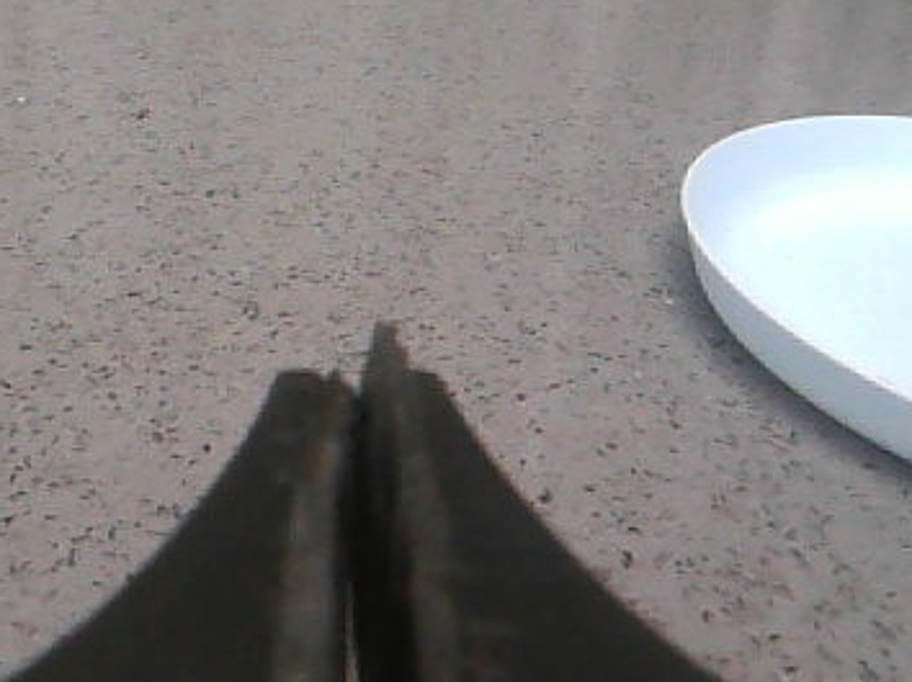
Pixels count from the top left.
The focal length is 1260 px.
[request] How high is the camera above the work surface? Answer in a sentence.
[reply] It's 15.3 centimeters up.
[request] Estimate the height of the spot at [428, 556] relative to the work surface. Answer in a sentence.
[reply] It's 9.5 centimeters up.
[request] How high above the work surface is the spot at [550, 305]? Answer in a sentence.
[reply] It's 0.0 centimeters up.
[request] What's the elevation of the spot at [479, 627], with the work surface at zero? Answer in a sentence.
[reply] Its height is 9.8 centimeters.
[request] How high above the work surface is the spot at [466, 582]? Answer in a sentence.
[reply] Its height is 9.7 centimeters.
